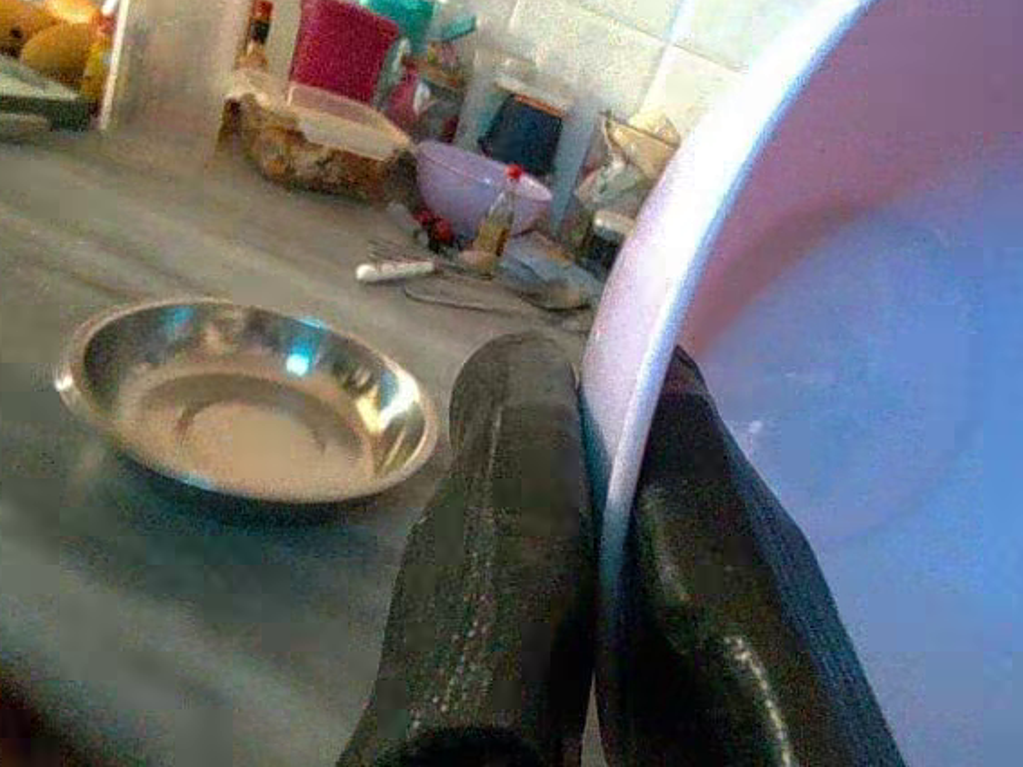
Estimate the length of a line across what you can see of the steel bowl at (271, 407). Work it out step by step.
Actual size ≈ 14.4 cm
Edges: (61, 365), (436, 440)
Size in the image = √((436 - 61)² + (440 - 365)²) = 382 px
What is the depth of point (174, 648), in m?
0.212
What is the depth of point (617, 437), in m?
0.065
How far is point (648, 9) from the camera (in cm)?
80.4
